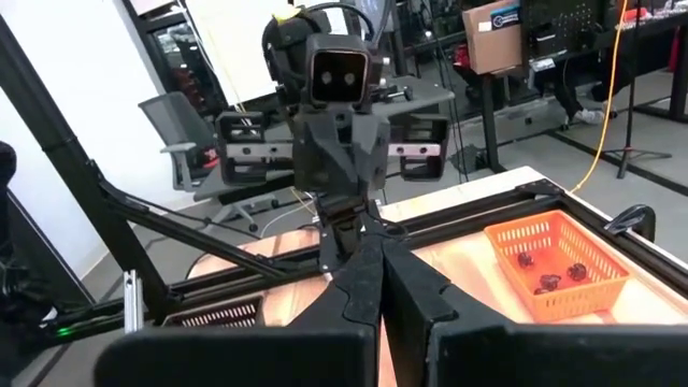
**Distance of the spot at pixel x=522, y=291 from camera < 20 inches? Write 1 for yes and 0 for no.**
1

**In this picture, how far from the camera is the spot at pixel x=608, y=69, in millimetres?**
2074 millimetres or so.

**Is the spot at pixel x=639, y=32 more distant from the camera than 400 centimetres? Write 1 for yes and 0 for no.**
0

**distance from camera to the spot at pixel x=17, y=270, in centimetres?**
It's about 60.5 centimetres away.

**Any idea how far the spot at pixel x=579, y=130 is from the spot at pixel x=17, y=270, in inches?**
Straight line: 131.1 inches.

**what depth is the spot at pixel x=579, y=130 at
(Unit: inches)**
About 109.5 inches.

